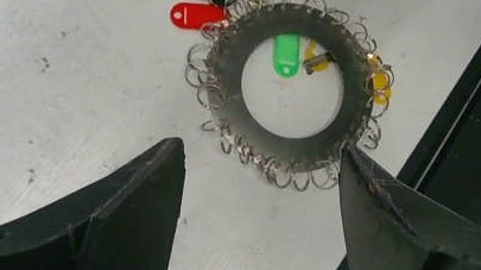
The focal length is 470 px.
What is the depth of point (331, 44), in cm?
39.6
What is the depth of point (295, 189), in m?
0.366
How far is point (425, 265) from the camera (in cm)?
6.3
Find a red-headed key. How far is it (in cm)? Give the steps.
Pixel: (187, 14)
Edge pixels: (170, 16), (225, 16)
Apparent size = 225 − 170 = 55 px
True size ≈ 4.3 cm
Depth = focal length × true size ÷ apparent size = 470 × 4.3 ÷ 55 = 36.7 cm
